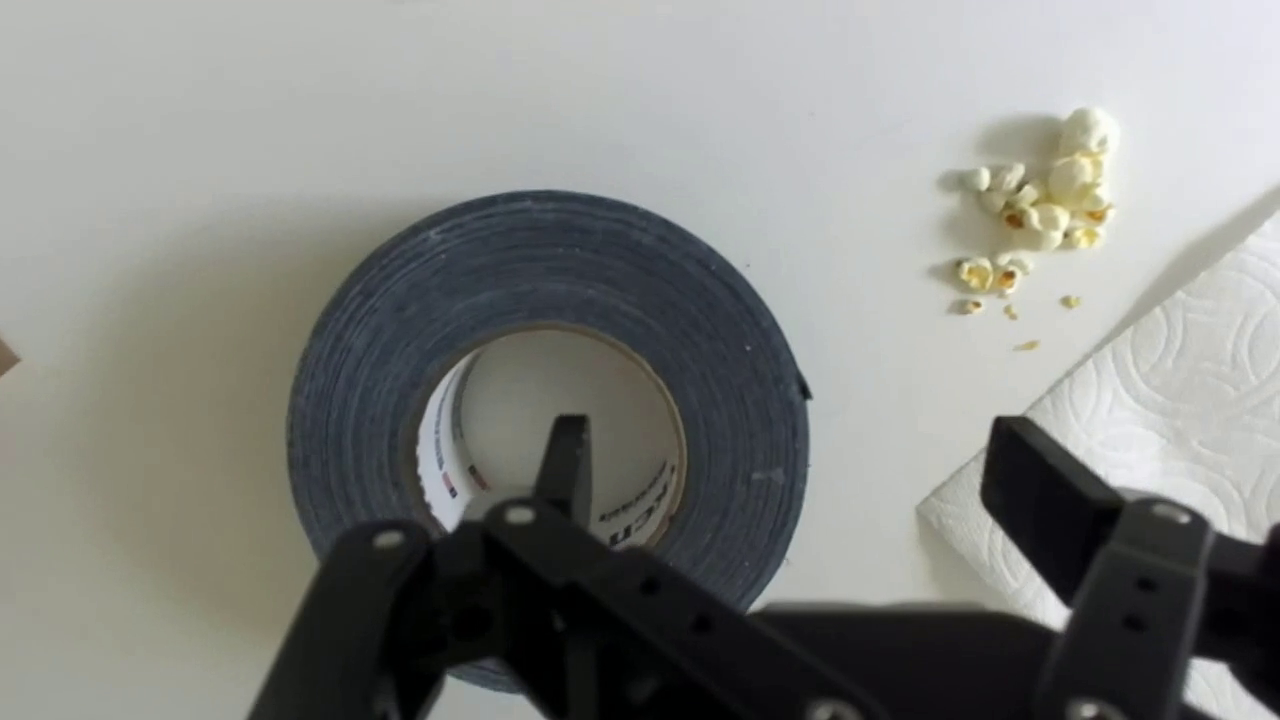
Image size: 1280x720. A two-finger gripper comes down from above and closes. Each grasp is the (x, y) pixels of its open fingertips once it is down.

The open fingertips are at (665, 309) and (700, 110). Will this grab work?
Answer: No

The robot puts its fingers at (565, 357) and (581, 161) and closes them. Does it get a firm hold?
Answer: Yes

